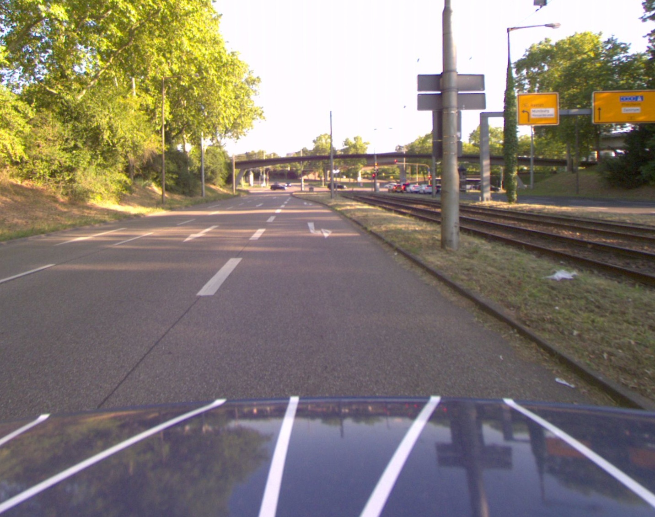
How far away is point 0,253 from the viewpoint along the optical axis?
11.2 metres

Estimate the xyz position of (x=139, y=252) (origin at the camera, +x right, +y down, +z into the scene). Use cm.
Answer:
(-502, -18, 1077)

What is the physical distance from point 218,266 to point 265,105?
65.1 m

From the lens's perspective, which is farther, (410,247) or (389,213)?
(389,213)

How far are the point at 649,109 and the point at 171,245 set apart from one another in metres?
29.3

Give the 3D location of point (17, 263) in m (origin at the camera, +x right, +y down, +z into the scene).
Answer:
(-7.42, 0.12, 9.49)

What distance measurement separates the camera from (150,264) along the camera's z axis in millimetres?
9042

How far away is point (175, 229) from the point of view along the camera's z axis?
16195mm

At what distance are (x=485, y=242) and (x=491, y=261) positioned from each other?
12.4 feet

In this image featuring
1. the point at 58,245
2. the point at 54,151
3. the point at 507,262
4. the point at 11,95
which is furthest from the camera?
the point at 54,151

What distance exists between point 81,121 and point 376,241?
21.5 m

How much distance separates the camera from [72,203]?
71.8ft

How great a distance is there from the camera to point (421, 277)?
24.0ft

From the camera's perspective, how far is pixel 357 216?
17.8 metres

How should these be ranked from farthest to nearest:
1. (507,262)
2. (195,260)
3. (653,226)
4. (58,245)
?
(653,226), (58,245), (195,260), (507,262)

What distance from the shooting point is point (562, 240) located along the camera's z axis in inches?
475

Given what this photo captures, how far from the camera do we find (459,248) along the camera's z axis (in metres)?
9.56

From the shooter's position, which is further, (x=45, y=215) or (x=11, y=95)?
(x=45, y=215)

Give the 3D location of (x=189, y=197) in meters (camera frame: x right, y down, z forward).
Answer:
(-14.68, -6.34, 42.16)

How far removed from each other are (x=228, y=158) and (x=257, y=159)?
328 inches

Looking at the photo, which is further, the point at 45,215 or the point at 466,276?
the point at 45,215

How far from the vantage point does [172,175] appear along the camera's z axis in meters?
40.4

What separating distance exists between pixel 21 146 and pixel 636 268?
62.7 ft
